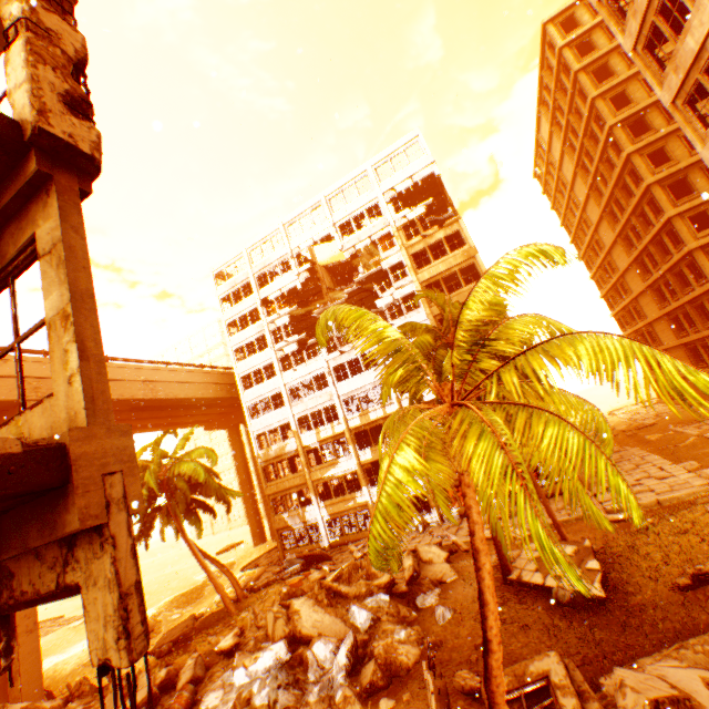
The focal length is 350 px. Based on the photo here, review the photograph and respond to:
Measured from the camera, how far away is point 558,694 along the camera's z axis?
7129 mm

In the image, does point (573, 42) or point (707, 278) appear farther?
point (573, 42)

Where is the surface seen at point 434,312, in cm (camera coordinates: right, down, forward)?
(632, -327, 2788)

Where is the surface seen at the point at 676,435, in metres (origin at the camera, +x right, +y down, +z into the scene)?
(24.27, 6.14, 26.73)

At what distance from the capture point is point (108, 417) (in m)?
2.75

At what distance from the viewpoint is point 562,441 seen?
4824mm

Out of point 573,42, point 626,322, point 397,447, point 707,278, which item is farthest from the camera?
point 626,322

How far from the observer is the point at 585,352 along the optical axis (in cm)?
478

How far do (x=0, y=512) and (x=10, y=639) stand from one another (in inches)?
53.0

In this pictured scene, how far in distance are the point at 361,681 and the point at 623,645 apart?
731 cm

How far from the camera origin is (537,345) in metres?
5.32

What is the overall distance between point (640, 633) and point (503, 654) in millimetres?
3705

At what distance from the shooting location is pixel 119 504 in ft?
8.43

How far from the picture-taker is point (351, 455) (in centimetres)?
2978

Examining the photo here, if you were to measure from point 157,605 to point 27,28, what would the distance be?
3962 cm

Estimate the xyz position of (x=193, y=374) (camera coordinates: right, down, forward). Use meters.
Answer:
(-15.69, 1.99, 34.50)

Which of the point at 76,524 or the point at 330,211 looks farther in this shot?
the point at 330,211

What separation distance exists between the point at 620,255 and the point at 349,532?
131 ft

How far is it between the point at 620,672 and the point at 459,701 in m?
3.74

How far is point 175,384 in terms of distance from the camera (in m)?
32.4

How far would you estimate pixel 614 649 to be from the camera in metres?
9.11

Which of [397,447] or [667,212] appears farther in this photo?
[667,212]

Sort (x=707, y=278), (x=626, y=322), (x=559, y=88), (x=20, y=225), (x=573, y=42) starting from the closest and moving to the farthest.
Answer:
(x=20, y=225) → (x=707, y=278) → (x=573, y=42) → (x=559, y=88) → (x=626, y=322)
